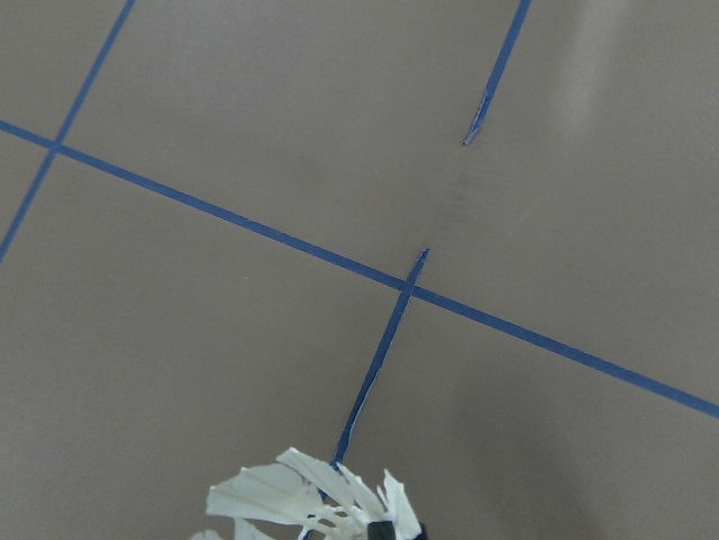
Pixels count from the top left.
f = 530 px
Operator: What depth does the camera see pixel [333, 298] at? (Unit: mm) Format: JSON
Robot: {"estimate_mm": 483}
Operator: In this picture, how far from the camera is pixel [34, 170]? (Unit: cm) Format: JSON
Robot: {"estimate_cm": 55.3}
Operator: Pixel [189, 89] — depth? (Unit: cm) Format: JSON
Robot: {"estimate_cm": 54.5}
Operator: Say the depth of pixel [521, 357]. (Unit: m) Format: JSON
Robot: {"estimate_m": 0.451}
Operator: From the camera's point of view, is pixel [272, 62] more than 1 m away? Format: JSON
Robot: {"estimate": false}
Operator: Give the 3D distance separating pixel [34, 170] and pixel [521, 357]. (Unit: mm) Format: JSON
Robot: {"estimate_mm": 523}
